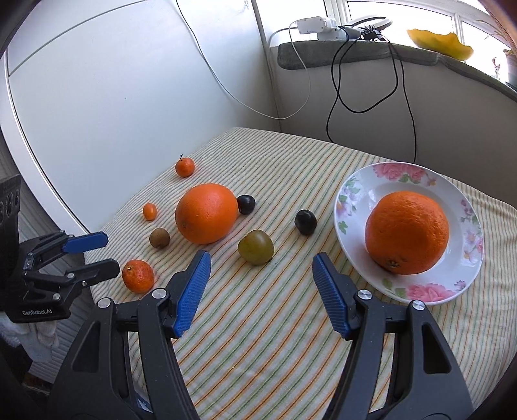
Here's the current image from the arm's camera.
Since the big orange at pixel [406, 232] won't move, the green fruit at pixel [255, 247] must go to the right in the image to meet it.
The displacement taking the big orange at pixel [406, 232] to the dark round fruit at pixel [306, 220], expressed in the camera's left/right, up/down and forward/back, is 5.2 cm to the left, 0.2 cm up and 9.0 cm forward.
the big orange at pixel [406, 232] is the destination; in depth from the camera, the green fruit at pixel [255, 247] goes closer
